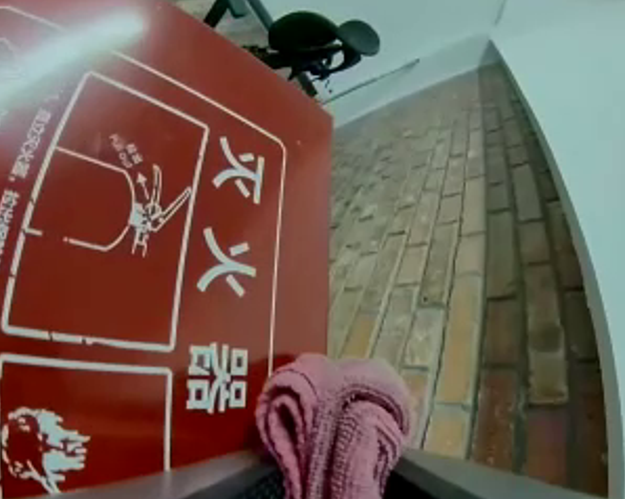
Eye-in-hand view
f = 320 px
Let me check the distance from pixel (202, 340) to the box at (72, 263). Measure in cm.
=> 4.5
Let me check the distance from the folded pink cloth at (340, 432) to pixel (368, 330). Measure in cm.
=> 46.9
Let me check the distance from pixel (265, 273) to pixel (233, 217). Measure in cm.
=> 2.5
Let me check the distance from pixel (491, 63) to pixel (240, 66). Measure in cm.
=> 226.8
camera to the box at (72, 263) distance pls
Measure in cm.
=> 7.6
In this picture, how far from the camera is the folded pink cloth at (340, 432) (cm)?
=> 8.2
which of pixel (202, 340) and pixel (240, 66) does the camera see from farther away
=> pixel (240, 66)
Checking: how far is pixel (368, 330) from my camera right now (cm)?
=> 53.4
